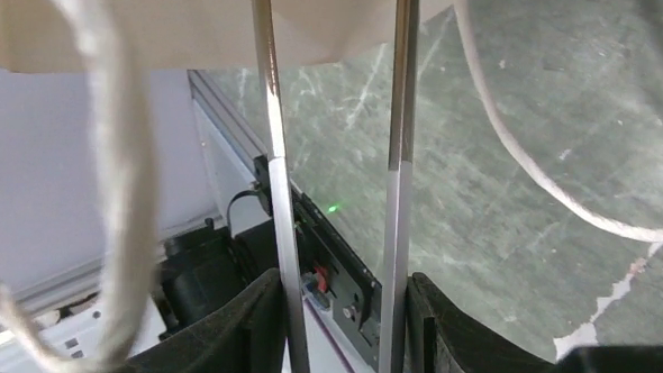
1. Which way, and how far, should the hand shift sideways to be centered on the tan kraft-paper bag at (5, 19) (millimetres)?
The TCP must translate sideways to align with the tan kraft-paper bag at (5, 19), by 97 mm left.
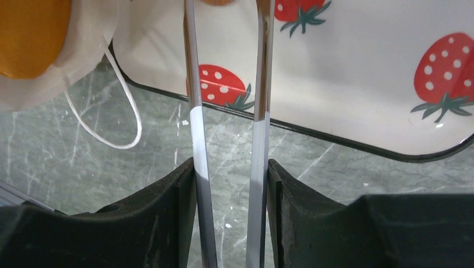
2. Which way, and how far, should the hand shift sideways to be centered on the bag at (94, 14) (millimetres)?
The TCP must translate sideways to align with the bag at (94, 14), by 148 mm left.
